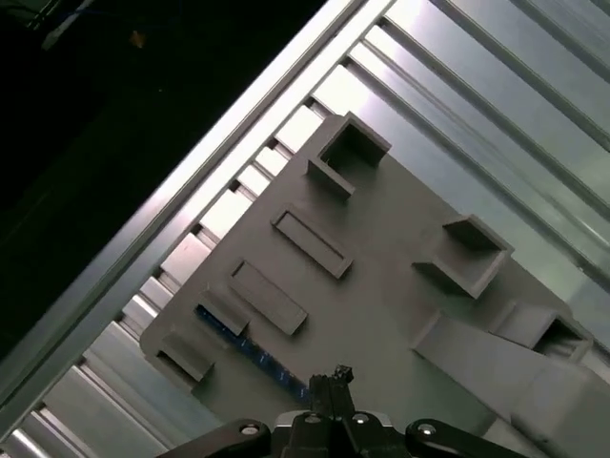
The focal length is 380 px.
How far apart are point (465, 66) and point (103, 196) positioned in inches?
40.80

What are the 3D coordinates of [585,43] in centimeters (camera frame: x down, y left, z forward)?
(-13.8, -20.5, 27.1)

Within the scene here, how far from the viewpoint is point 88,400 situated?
251mm

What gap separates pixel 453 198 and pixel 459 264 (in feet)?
0.152

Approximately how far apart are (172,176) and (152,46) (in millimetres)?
1029

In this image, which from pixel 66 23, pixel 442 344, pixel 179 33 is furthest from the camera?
pixel 179 33

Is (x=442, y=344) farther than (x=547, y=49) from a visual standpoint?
No

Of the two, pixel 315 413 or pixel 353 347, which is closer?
pixel 315 413

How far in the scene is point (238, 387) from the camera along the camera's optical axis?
24.9cm

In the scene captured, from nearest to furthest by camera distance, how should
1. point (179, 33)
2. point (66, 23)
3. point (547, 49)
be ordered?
1. point (547, 49)
2. point (66, 23)
3. point (179, 33)

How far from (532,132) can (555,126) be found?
0.69 inches

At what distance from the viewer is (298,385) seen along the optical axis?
240 mm

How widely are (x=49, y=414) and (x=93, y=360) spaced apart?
48 millimetres

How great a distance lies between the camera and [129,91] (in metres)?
1.078

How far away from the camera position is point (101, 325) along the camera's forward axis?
0.835 ft

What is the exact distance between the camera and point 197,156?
10.26 inches

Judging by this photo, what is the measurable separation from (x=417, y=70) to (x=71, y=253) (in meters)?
1.078

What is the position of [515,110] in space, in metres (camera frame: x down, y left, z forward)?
(-0.088, -0.151, 0.267)

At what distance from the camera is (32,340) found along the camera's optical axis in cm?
25.2

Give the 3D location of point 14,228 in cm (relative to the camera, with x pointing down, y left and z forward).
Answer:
(-1.6, 80.9, 104.6)

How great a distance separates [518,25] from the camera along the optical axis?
271 millimetres

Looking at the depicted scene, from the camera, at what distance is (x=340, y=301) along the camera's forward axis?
25.1 centimetres
